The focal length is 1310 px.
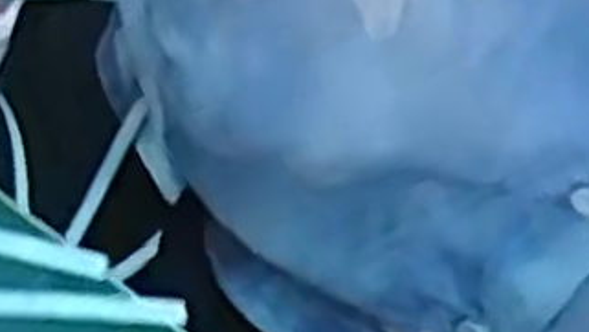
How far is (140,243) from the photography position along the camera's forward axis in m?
0.49

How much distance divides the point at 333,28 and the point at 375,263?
0.11m

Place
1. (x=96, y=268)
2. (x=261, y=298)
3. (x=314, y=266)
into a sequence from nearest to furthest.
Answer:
(x=96, y=268) → (x=314, y=266) → (x=261, y=298)

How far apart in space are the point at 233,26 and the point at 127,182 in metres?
0.22

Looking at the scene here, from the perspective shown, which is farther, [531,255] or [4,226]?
[531,255]

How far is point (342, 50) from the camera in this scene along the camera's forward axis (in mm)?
277

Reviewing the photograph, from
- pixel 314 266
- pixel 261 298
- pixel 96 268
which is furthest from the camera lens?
pixel 261 298

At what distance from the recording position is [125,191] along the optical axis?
49.1 centimetres

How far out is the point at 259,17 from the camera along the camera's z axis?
0.896 feet

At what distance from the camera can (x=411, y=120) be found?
292 millimetres

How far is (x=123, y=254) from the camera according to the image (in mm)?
491

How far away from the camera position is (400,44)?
274 millimetres

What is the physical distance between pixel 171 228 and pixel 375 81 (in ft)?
0.73

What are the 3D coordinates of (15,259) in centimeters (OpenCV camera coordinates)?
(-6.5, 2.2, 30.5)

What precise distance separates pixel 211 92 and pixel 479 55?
68 mm

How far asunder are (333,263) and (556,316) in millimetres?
64

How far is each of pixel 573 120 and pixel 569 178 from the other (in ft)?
0.09

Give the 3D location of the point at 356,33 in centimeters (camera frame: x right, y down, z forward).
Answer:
(1.3, -2.7, 27.3)

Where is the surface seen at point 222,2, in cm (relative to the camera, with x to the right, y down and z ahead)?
(-1.5, -3.4, 27.4)

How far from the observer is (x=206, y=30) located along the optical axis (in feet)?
0.94

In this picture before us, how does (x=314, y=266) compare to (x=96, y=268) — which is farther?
(x=314, y=266)

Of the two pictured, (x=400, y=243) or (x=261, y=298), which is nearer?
(x=400, y=243)

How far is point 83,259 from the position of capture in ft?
1.00
